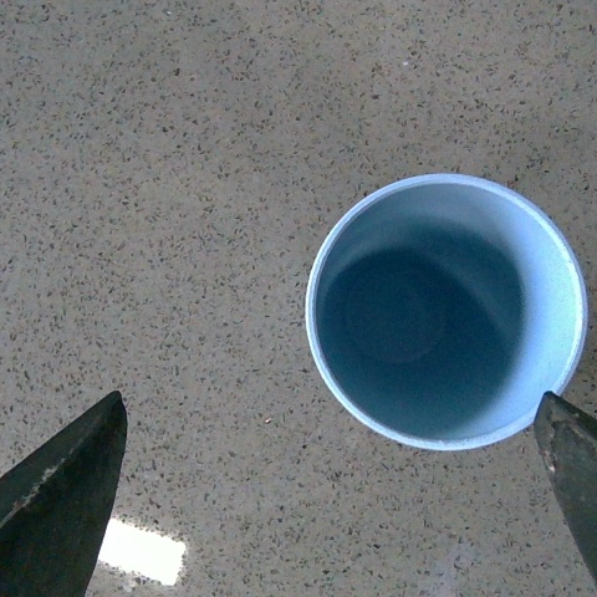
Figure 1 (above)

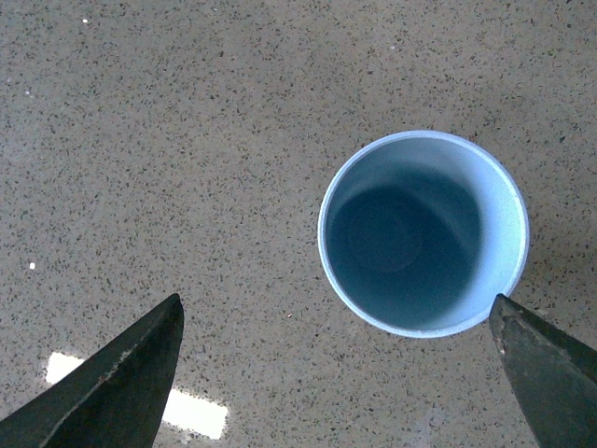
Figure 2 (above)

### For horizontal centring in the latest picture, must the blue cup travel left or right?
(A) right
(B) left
(B)

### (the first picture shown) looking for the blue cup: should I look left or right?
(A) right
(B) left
(A)

